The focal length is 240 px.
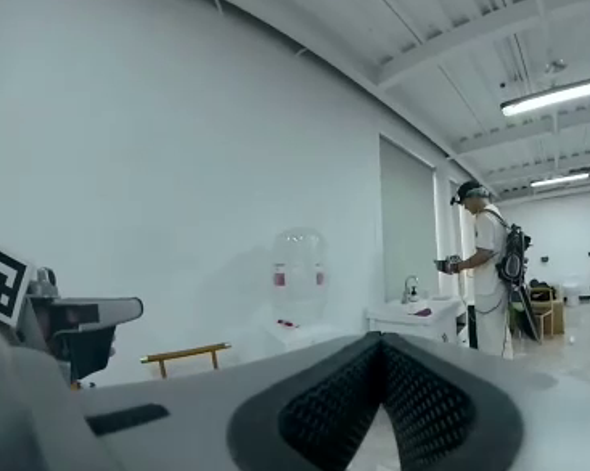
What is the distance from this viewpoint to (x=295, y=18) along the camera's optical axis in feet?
4.976

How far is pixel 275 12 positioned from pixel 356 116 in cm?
115.7

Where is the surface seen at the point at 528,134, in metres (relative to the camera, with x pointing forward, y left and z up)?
(2.097, -3.056, 1.402)

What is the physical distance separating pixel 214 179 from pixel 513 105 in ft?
8.662

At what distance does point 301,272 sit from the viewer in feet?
3.906

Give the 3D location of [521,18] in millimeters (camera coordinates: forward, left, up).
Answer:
(795, -1418, 1556)

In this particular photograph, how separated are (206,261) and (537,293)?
14.109 ft

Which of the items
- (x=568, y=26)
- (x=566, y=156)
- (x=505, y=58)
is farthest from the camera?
(x=566, y=156)

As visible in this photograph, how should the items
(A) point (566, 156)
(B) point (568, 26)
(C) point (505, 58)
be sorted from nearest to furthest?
(B) point (568, 26)
(C) point (505, 58)
(A) point (566, 156)

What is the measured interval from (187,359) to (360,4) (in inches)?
96.70

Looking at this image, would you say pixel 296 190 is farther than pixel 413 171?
No

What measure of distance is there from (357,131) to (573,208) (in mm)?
5481

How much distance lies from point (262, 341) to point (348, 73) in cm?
216.8

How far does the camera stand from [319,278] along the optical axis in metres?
1.220

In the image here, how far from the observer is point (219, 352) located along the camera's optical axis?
1.206 m

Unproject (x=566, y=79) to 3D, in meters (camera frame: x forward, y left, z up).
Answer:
(1.162, -2.687, 1.688)

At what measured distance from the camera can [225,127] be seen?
1436mm

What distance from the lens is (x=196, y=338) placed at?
1.183m

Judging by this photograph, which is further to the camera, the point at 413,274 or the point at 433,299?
the point at 413,274

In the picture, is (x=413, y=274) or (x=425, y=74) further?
(x=413, y=274)

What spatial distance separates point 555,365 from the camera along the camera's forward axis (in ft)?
4.533

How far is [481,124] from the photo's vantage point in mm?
2459

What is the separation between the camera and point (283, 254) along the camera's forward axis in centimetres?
121.6
